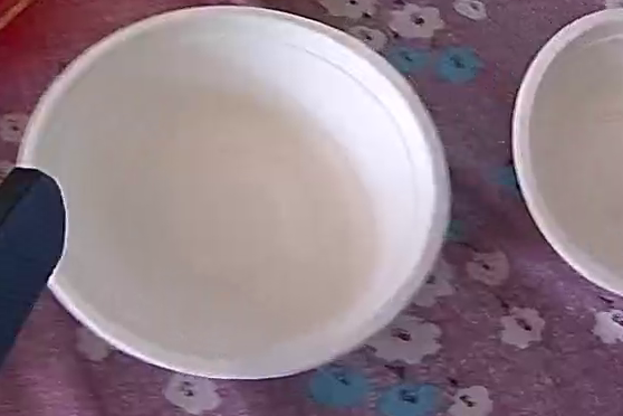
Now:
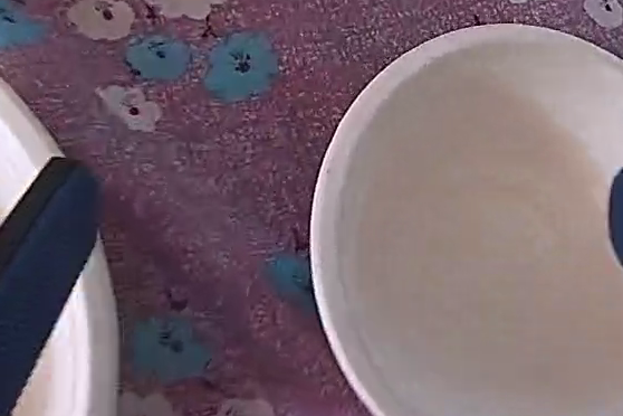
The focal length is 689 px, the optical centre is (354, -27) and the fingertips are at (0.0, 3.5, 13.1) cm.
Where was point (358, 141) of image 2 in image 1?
[535, 92]
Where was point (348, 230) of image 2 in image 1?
[536, 147]
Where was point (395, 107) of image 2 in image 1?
[554, 68]
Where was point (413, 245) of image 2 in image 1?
[578, 152]
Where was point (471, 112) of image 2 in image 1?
[602, 70]
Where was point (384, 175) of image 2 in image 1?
[553, 111]
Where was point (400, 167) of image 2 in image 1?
[562, 106]
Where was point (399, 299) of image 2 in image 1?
[574, 189]
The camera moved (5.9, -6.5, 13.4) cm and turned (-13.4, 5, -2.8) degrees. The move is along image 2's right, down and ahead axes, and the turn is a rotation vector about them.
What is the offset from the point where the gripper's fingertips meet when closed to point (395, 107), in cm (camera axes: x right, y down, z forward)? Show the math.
Same point in image 1: (554, 68)
Lens distortion: small
With the camera's turn undone = (554, 68) rotated by (13.4, -5, 2.8) degrees = (488, -86)
Disparity in y = -86 - 107 = -193 px
Pixels from centre = -86 - (-27) = -59 px
Depth = (focal length * move down - pixels from centre * move ahead) / disparity = (689 * (-6.5) - (-59) * 13.4) / (-193) = (-4478.5 - (-790.6)) / (-193) = -3687.9 / (-193) = 19.1 cm
Right of the camera = (x - centre x) * depth / focal length = (395 - 354) * 19.1 / 689 = 1.1 cm
Down from the camera = (y - centre y) * depth / focal length = (107 - (-27)) * 19.1 / 689 = 3.7 cm
From the fingertips = (right, down, depth) - fingertips = (1.1, 3.7, 19.1) - (0.0, 3.5, 13.1) = (1.1, 0.2, 6.0) cm
Between the fingers? no
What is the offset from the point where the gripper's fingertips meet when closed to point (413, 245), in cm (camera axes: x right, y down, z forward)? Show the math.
Same point in image 1: (578, 152)
Lens distortion: large, but it mostly cancels out here
With the camera's turn undone = (578, 152) rotated by (13.4, -5, 2.8) degrees = (502, -7)
Disparity in y = -7 - 245 = -252 px
Pixels from centre = -7 - (-27) = 20 px
Depth = (focal length * move down - pixels from centre * move ahead) / disparity = (689 * (-6.5) - 20 * 13.4) / (-252) = (-4478.5 - 268) / (-252) = -4746.5 / (-252) = 18.8 cm
Right of the camera ~ 1.7 cm
Down from the camera ~ 7.9 cm
From the fingertips = (right, down, depth) - fingertips = (1.7, 7.9, 18.8) - (0.0, 3.5, 13.1) = (1.7, 4.4, 5.7) cm
Between the fingers? no
